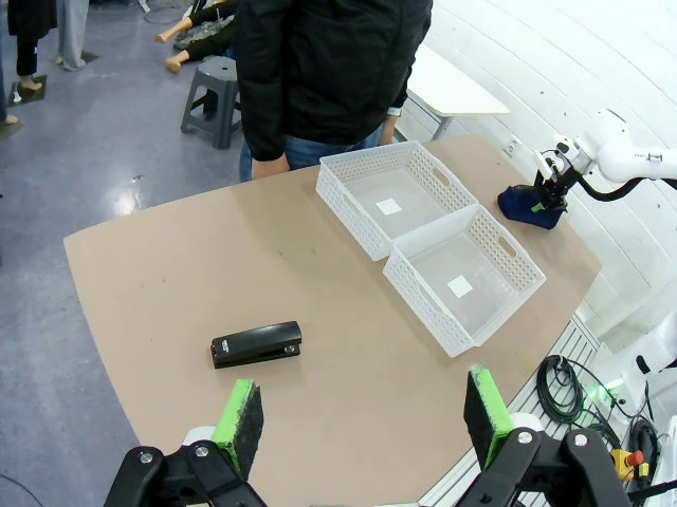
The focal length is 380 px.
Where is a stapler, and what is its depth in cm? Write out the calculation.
Position in the image: (256, 342)
Opposite edges: (210, 352), (301, 337)
Size in pixels = sqrt((301 - 210)**2 + (352 - 337)**2) = 92 px
True size ~ 11.7 cm
Depth = focal length * true size / size in pixels = 380 * 11.7 / 92 = 48.3 cm
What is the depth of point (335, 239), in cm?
66.9
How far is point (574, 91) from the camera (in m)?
1.496
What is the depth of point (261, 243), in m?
0.608
